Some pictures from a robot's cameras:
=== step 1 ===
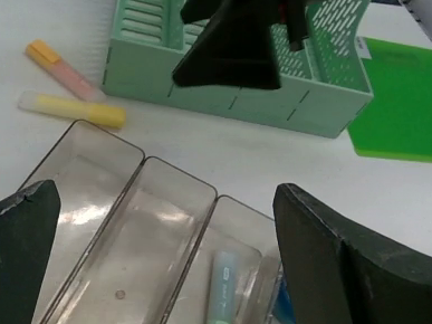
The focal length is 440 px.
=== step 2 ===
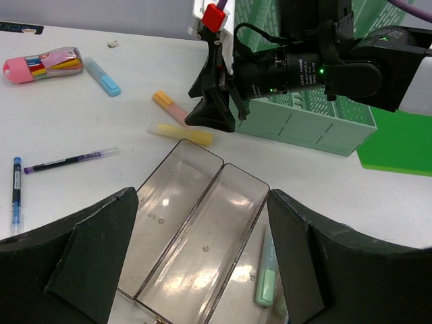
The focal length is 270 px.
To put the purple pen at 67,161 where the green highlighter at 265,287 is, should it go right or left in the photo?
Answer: right
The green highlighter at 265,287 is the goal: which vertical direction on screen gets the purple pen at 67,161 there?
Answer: down
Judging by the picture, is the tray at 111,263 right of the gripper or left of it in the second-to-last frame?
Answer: left
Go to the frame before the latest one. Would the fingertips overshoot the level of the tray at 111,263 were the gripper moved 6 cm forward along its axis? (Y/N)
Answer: N
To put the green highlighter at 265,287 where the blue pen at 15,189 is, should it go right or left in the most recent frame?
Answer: left
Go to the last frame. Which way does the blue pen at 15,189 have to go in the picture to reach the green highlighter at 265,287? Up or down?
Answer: down
